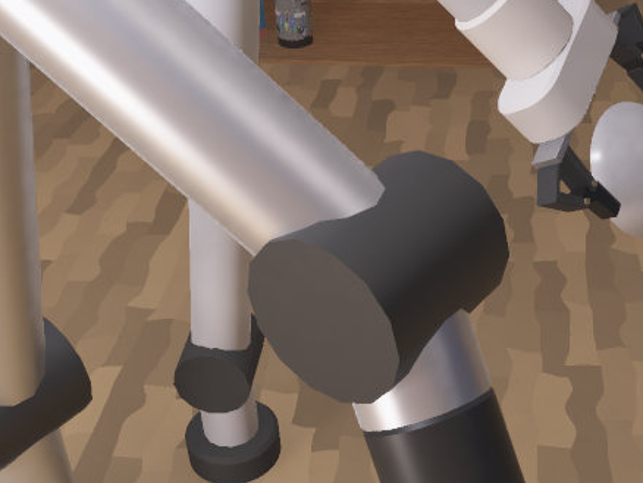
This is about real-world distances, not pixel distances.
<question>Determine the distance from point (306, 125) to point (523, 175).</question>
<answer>92.0 cm</answer>
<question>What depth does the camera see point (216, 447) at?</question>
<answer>89.7 cm</answer>
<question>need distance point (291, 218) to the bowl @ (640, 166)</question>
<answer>33.8 cm</answer>
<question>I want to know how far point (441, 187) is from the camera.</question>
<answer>47.6 cm</answer>
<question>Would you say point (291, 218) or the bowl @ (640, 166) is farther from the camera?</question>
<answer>the bowl @ (640, 166)</answer>
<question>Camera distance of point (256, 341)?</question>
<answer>86.9 cm</answer>
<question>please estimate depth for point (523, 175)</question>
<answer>133.6 cm</answer>
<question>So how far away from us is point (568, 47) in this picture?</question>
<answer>63.5 cm</answer>
